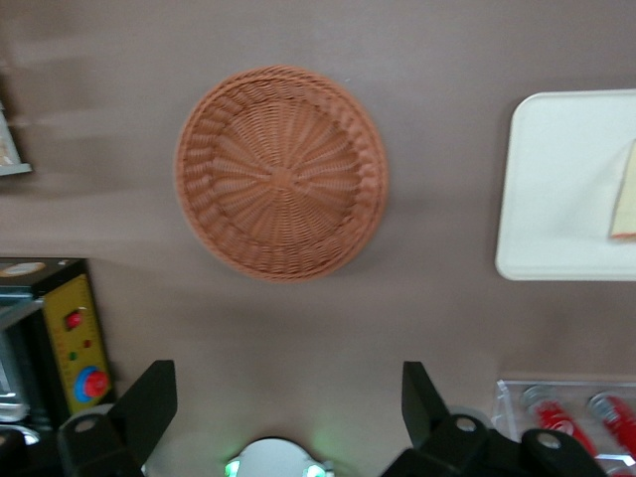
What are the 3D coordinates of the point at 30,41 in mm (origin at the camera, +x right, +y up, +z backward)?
(-415, 290, -551)

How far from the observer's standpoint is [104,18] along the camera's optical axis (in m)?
0.532

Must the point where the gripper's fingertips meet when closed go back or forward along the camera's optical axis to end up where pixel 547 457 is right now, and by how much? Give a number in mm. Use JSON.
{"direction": "back", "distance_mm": 74}

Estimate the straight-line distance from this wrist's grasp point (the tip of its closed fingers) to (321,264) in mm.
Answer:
399

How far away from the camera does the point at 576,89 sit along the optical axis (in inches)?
19.87

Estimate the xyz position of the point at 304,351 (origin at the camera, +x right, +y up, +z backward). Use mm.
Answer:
(-28, -186, -668)

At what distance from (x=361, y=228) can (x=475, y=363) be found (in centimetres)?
31.9

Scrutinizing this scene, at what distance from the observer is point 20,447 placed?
0.330 feet

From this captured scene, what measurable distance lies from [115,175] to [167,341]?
29.9 cm

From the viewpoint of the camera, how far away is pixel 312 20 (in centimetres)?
50.9

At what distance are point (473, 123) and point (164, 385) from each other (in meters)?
0.521

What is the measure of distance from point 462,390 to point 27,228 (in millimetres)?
789

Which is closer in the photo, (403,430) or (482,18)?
(482,18)

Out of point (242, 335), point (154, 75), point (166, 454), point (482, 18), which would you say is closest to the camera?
point (482, 18)

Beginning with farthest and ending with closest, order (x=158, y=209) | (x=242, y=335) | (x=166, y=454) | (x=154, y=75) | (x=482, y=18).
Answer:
(x=166, y=454)
(x=242, y=335)
(x=158, y=209)
(x=154, y=75)
(x=482, y=18)

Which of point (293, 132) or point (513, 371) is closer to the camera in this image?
point (293, 132)

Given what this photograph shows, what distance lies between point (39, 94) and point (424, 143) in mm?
574

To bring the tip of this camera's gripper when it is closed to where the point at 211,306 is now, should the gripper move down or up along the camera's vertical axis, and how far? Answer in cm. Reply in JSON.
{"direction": "down", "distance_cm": 5.5}

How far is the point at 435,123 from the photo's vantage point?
1.752 ft

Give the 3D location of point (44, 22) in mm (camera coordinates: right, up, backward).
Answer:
(-389, 311, -542)

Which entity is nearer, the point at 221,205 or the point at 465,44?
the point at 465,44

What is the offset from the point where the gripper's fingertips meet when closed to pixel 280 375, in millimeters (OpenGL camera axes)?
(-59, -183, -524)

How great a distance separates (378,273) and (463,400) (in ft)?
0.929

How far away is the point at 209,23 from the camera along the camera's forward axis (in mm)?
522

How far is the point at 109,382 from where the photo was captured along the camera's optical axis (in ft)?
2.323

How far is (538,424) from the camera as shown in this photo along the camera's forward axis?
598 millimetres

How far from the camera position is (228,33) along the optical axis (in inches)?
20.60
